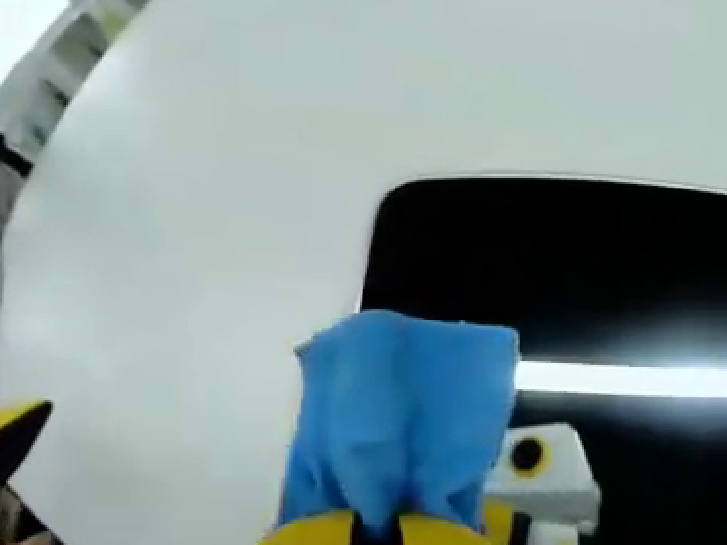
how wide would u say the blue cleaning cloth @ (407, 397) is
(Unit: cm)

6.0 cm

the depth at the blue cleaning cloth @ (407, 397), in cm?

11.3 cm

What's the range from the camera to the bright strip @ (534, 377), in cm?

12.8 cm

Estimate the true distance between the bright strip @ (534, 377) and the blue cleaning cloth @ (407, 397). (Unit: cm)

4.8 cm

